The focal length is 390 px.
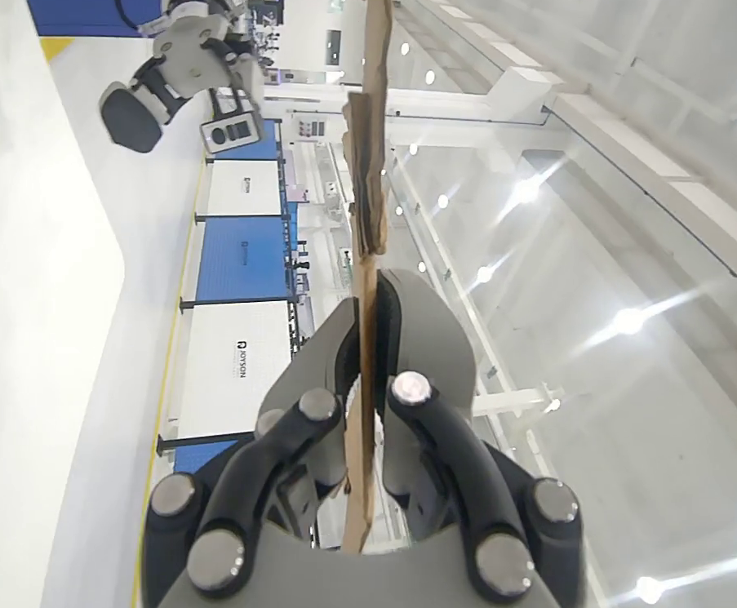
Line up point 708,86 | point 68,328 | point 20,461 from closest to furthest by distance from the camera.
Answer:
1. point 20,461
2. point 68,328
3. point 708,86

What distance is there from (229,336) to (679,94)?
170.55 inches

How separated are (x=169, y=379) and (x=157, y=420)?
0.390 m

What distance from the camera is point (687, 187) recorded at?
9.169 ft

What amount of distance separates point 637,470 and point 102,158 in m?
4.699

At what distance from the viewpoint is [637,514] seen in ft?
10.734

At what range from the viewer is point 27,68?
0.471 metres

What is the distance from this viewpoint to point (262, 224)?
4.954m

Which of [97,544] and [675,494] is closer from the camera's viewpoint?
[97,544]

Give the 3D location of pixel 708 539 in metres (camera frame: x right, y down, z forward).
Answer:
(2.470, 1.698, 2.773)

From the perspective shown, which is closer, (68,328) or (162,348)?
(68,328)

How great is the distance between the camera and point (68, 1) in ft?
2.973

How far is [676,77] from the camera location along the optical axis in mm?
2991

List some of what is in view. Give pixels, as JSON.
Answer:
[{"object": "cardboard", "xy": [377, 88]}]

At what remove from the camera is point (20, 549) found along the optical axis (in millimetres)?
428

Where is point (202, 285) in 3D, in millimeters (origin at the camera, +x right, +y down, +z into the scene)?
(-1806, -213, 4336)

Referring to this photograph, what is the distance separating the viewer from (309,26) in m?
6.099

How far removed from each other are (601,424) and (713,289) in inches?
58.82
